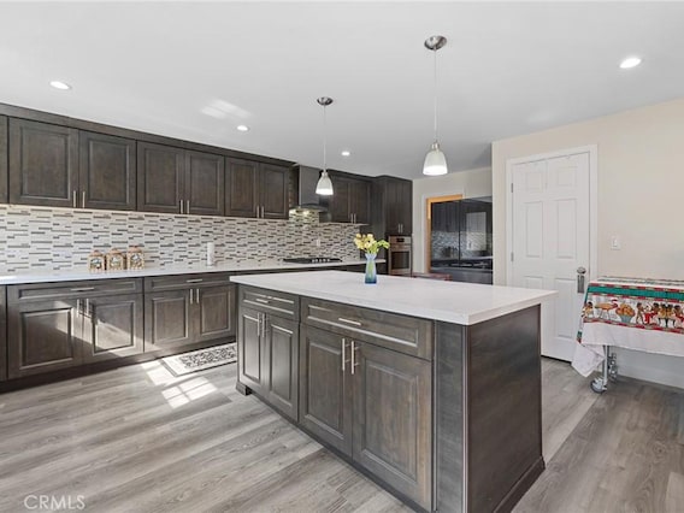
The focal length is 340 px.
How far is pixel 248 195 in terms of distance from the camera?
14.3ft

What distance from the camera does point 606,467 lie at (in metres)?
1.78

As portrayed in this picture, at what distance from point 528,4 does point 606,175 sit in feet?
6.94

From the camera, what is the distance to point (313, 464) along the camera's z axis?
1.87 metres

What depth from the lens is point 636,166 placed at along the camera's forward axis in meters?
2.87

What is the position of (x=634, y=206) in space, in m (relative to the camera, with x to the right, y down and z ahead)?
(2.57, -0.44, 2.89)

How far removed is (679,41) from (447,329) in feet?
7.35

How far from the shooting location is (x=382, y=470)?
160 cm

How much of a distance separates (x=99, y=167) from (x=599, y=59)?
4191mm

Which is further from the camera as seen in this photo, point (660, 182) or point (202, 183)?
point (202, 183)

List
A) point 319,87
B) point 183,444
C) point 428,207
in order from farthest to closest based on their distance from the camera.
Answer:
1. point 428,207
2. point 319,87
3. point 183,444

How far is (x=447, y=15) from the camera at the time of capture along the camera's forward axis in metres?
1.74

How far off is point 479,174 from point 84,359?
5.22 meters

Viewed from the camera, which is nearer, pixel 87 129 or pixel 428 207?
pixel 87 129

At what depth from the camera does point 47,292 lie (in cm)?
295

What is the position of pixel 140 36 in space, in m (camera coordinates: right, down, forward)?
(-1.13, -1.24, 1.98)

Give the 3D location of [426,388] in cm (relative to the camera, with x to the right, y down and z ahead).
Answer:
(36, 55, 141)

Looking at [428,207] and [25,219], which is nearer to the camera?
[25,219]

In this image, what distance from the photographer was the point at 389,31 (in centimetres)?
188

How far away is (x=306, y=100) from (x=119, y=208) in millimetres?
2200

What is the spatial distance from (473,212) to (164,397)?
4.30 metres

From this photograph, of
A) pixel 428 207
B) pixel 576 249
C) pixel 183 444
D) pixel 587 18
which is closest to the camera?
pixel 587 18

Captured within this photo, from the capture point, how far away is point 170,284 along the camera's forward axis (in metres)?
3.58
